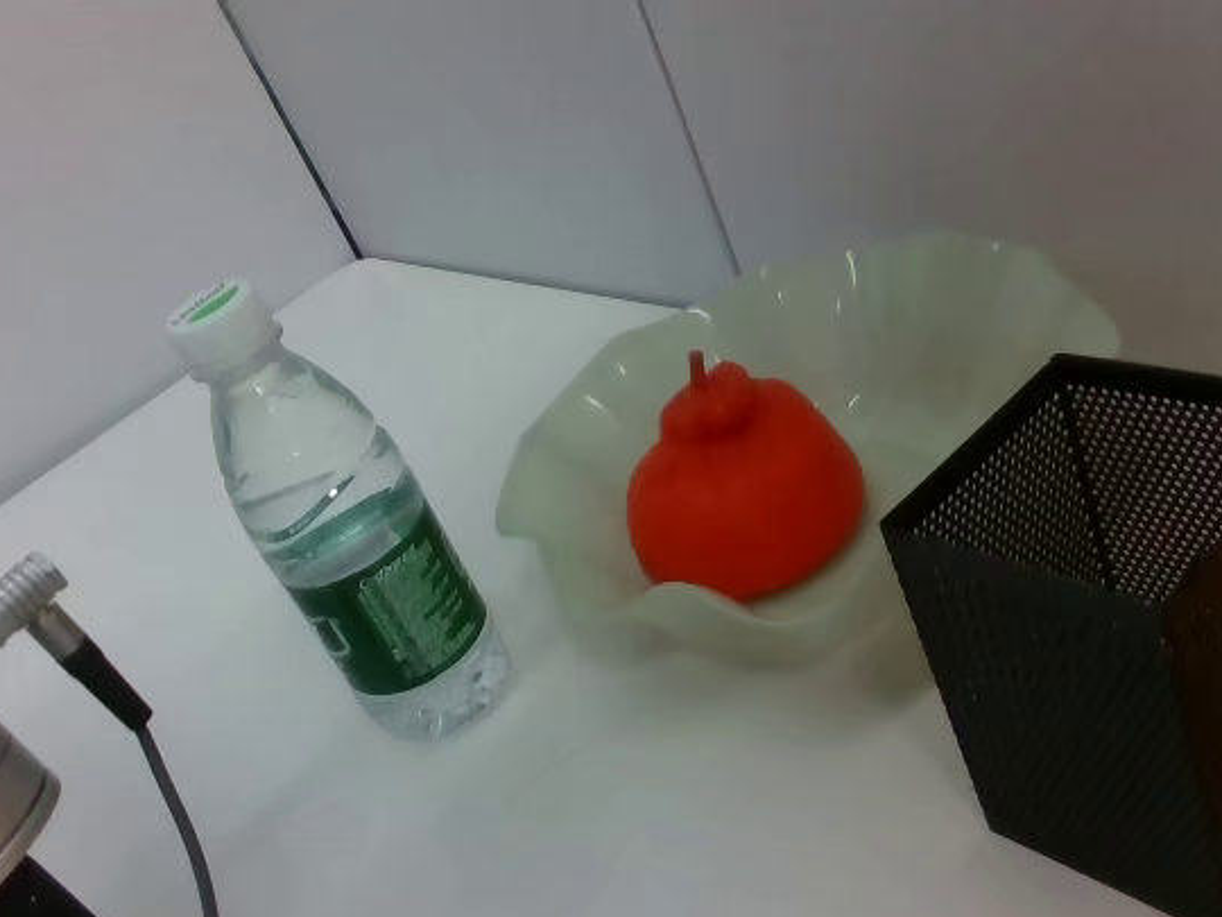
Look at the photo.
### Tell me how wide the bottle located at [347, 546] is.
0.058 meters

